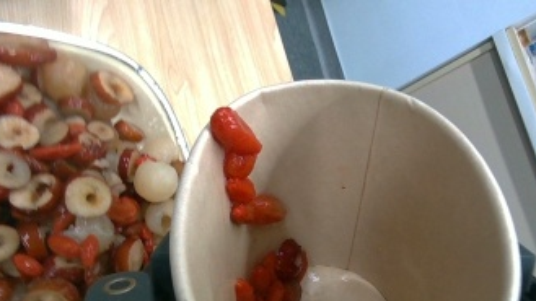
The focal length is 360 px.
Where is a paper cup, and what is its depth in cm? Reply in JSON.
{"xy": [342, 236], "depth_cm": 14.9}
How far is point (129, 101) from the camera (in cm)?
18.5
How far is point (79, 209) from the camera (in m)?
0.14
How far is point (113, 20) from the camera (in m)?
0.33
